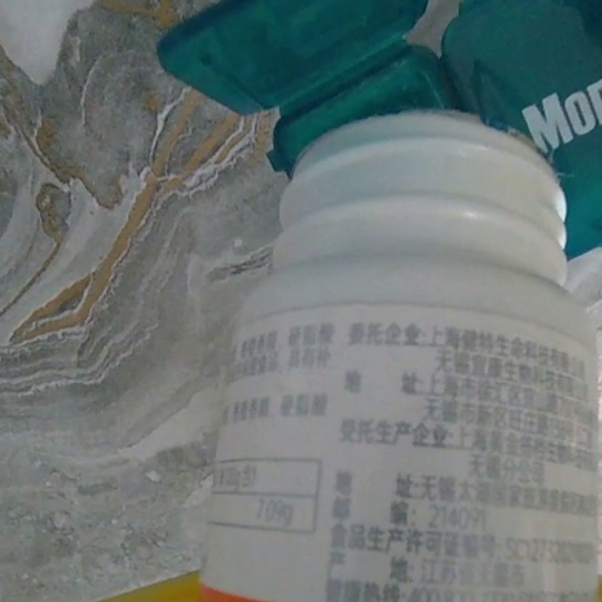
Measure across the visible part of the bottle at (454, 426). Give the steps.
Physical size ≈ 4.0 cm
Opposite edges: (223, 426), (596, 426)
Apparent size = 596 - 223 = 373 px
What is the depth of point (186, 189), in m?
0.11
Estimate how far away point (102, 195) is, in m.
0.11
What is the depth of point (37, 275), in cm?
11.8
